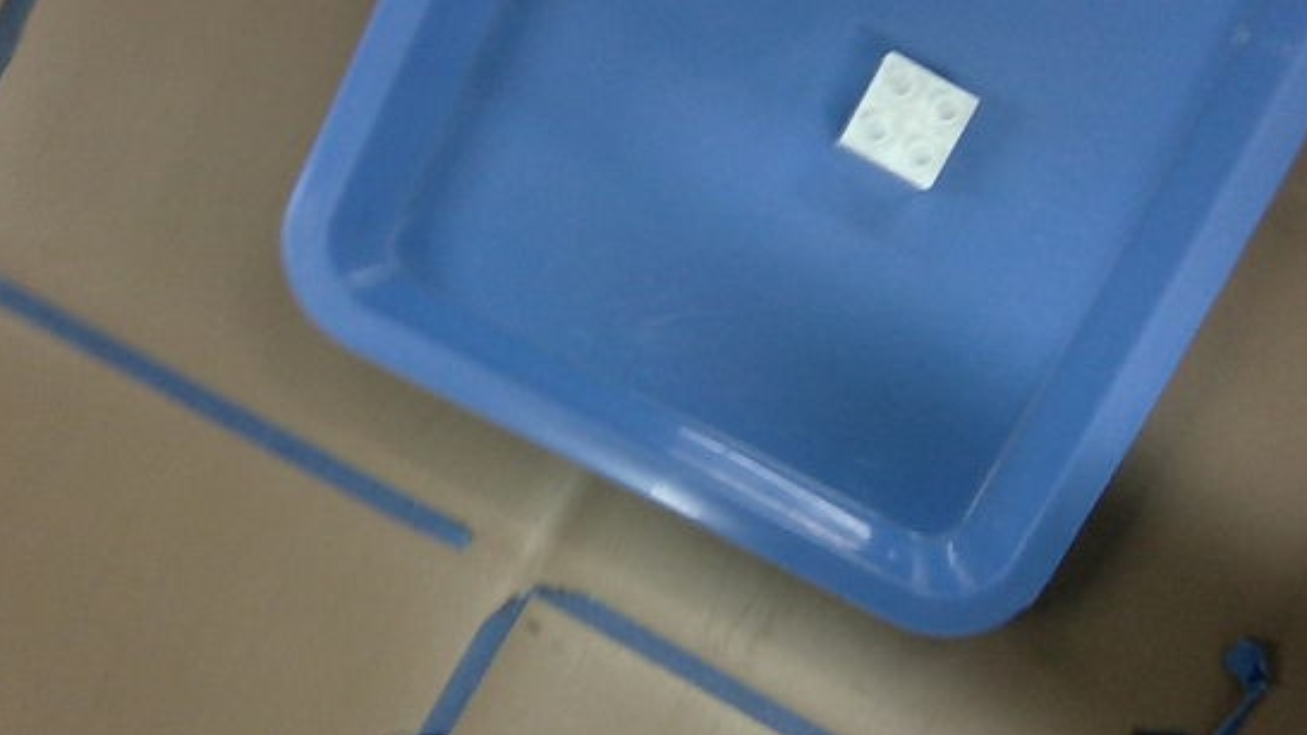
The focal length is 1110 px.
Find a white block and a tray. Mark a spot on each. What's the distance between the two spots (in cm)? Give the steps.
White block: pixel (906, 128), depth: about 37.6 cm
Tray: pixel (587, 207), depth: about 38.6 cm
Difference across the image: about 11.2 cm
Depth difference = 38.6 - 37.6 = 1.0 cm
Distance = sqrt(difference across the image^2 + depth difference^2) = sqrt(11.2^2 + 1.0^2) = 11.2 cm
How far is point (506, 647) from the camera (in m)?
0.41
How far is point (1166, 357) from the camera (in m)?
0.36
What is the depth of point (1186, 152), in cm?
37.6
